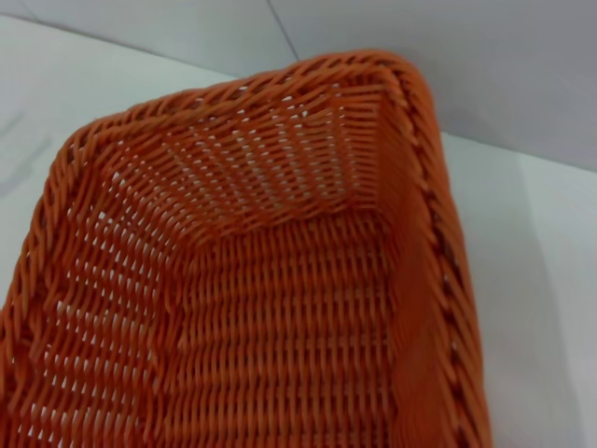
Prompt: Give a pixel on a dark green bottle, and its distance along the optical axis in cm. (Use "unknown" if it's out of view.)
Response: unknown

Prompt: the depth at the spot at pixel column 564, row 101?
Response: 25.7 cm

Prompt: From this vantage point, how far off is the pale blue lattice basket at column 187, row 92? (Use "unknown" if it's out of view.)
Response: unknown

